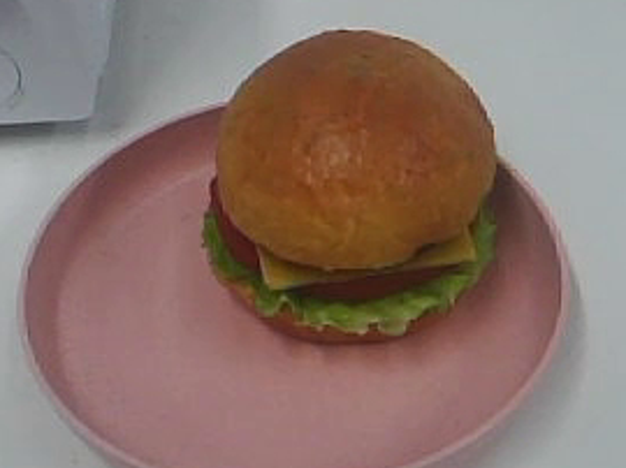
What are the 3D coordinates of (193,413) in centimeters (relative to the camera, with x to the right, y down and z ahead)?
(-4.4, 6.7, 42.5)

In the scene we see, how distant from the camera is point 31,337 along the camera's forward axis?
424 millimetres

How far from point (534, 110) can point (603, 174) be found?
0.051 meters

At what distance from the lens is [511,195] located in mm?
454

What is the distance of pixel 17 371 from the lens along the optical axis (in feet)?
1.485

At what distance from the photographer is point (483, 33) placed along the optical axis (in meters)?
0.584

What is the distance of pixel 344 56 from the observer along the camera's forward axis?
1.345 ft

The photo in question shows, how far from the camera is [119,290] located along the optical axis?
1.536ft

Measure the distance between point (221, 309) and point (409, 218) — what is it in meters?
0.103

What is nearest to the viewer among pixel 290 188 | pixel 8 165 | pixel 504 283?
pixel 290 188

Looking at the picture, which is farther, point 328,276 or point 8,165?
point 8,165

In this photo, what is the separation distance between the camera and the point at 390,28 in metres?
0.592

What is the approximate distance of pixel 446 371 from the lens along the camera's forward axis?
432 mm

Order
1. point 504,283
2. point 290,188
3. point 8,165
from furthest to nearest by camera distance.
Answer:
1. point 8,165
2. point 504,283
3. point 290,188

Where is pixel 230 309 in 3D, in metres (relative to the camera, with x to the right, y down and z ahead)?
(-0.033, 0.030, 0.461)

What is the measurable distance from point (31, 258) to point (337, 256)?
130mm

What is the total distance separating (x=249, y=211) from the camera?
0.405 m

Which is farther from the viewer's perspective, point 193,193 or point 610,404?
point 193,193

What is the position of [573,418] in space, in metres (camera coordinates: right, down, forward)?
(0.094, 0.067, 0.421)

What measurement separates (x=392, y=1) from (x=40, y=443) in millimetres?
305

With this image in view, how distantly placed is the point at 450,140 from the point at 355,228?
4.4cm

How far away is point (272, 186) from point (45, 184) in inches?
6.76

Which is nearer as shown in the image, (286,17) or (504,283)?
(504,283)
